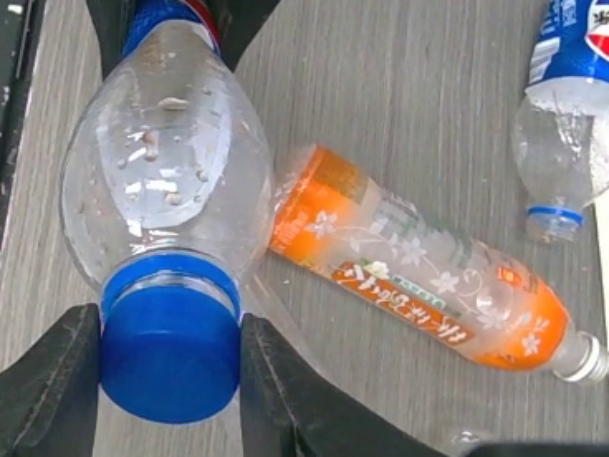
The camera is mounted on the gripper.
In the actual world, point (356, 103) is how far from point (316, 221)? Reply in plain English. About 11.5 centimetres, straight-line.
i need the depth for point (575, 141)
Reply in plain English. About 44.6 centimetres from the camera.
Please report the distance between the lens and point (316, 221). Reply in plain English. 38.8 centimetres from the camera.
